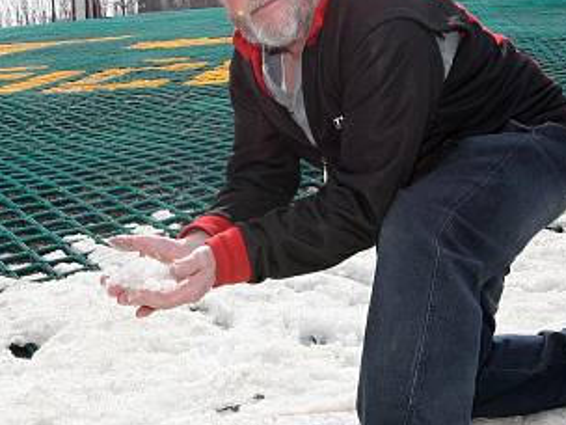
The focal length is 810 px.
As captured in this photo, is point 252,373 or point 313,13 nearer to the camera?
point 313,13

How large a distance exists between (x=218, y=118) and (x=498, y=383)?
4.02 metres

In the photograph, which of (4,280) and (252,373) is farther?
(4,280)

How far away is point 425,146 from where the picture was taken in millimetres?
1574

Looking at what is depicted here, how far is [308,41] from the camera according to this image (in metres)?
1.53

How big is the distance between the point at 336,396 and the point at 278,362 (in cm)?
28

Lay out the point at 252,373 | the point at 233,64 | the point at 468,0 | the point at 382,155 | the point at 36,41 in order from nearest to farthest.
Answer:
the point at 382,155 < the point at 233,64 < the point at 252,373 < the point at 36,41 < the point at 468,0

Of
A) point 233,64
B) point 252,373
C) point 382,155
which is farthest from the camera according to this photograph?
point 252,373

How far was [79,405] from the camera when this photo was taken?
6.61 ft

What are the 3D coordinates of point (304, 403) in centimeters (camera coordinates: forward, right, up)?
(197, 5, -47)

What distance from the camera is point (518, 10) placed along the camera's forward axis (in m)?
12.5

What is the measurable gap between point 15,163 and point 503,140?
3.68m

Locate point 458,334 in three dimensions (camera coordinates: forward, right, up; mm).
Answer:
(1372, 297, -206)

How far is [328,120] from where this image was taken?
1.56 meters

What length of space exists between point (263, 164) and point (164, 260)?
0.39 m

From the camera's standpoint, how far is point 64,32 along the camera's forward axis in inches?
563

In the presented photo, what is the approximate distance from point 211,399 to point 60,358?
53 cm

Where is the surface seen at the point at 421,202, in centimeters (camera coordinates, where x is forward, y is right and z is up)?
(142, 24, 2)

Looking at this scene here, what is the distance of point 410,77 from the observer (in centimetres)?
139

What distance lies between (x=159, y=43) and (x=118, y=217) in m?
7.30

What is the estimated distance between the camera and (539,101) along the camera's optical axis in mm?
1712

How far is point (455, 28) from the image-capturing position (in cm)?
151

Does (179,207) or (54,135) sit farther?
(54,135)
